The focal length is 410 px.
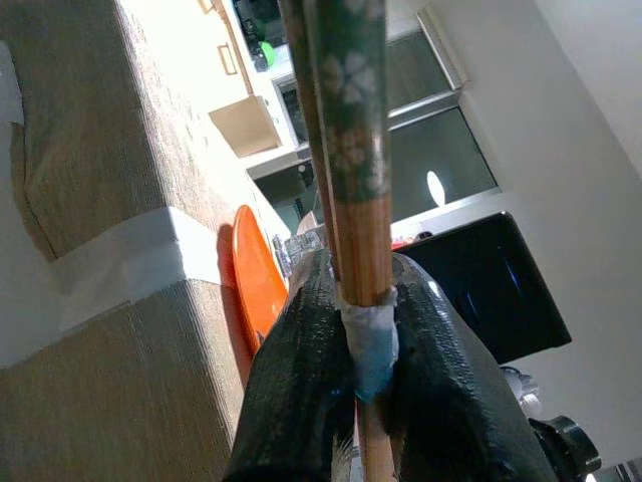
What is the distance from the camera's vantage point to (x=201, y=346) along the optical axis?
231 mm

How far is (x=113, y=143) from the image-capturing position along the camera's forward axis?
27.0 centimetres

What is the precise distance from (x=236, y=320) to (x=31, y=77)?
0.233 meters

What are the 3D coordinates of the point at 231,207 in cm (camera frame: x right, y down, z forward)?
(-9.4, -2.9, 42.8)

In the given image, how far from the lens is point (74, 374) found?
244mm

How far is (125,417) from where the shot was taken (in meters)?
0.230

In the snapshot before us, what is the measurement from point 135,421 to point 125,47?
24.9cm

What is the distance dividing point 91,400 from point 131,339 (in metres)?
0.042

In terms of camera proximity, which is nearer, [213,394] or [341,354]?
[341,354]

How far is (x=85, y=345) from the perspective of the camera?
24.7cm

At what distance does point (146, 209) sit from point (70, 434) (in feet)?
0.460

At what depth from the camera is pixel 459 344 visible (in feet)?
0.202

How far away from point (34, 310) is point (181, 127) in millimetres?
177

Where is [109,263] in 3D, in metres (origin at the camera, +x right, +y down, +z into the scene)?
(-0.132, 0.018, 0.253)

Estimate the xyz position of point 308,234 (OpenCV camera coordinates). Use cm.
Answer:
(-2.1, 0.0, 72.7)

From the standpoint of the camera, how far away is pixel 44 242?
271mm

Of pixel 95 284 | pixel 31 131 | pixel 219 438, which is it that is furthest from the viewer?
pixel 31 131

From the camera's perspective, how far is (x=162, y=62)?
354mm

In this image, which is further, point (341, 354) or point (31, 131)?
point (31, 131)

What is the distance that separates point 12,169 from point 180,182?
120 millimetres

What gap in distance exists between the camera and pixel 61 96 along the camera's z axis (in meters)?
0.287

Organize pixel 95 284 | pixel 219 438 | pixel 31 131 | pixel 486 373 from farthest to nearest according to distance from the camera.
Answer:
1. pixel 31 131
2. pixel 95 284
3. pixel 219 438
4. pixel 486 373

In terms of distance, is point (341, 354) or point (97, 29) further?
point (97, 29)
